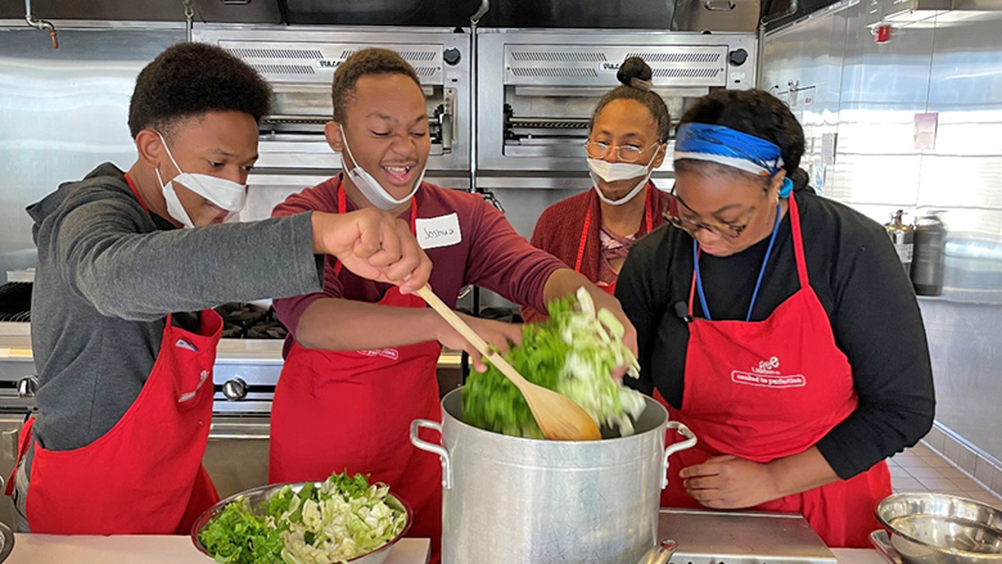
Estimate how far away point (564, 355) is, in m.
1.146
